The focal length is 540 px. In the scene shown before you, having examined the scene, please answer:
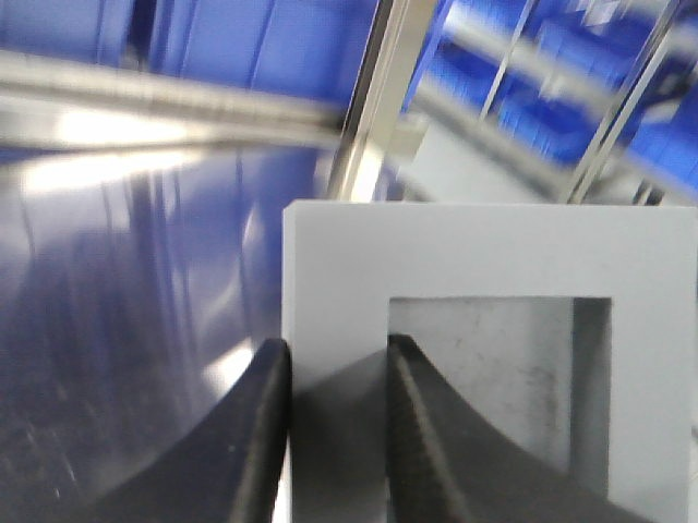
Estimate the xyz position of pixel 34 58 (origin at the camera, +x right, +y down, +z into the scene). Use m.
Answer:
(-0.332, -0.199, 0.595)

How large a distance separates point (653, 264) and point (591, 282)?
14 millimetres

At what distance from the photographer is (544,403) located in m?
0.12

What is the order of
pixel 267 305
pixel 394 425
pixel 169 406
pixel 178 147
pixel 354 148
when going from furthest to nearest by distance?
1. pixel 354 148
2. pixel 178 147
3. pixel 267 305
4. pixel 169 406
5. pixel 394 425

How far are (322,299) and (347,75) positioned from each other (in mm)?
766

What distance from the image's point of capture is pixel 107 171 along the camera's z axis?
56.9 centimetres

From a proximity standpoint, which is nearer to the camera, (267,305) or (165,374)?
(165,374)

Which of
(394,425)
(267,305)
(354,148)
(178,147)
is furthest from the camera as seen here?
(354,148)

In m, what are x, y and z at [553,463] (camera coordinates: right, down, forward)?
(0.048, 0.050, 0.121)

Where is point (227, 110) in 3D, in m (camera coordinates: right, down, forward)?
(-0.143, -0.166, 0.698)

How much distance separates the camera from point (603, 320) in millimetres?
113

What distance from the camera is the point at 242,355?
0.41m

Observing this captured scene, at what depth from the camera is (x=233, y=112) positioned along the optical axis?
70.4cm

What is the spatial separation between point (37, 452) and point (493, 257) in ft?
1.00

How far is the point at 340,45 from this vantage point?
2.577 feet

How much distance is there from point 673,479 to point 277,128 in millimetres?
684

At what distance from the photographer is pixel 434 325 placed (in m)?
0.11

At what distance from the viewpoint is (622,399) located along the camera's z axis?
0.11m

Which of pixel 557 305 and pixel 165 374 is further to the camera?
pixel 165 374

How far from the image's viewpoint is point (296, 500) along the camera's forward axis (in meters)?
0.11

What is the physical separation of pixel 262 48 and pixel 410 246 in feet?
2.25

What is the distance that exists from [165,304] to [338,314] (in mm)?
358
